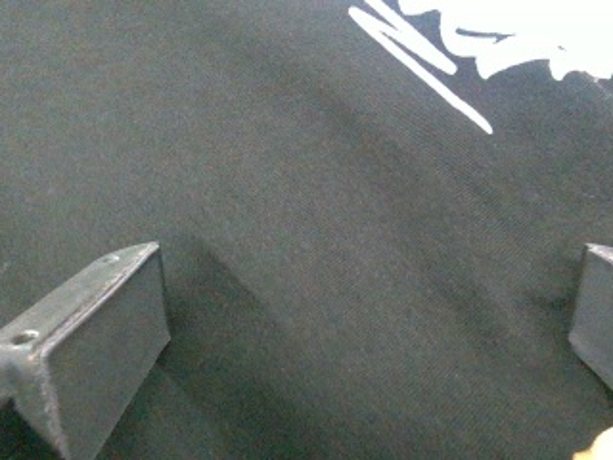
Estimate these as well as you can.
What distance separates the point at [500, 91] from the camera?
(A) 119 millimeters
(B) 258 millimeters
A
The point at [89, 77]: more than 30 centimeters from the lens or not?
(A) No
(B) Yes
A
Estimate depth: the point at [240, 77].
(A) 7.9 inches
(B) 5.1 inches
B
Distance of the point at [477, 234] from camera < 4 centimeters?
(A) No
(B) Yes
A
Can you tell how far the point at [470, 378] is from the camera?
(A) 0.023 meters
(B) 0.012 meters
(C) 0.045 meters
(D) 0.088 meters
D
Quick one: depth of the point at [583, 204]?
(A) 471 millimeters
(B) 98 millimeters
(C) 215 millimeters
B
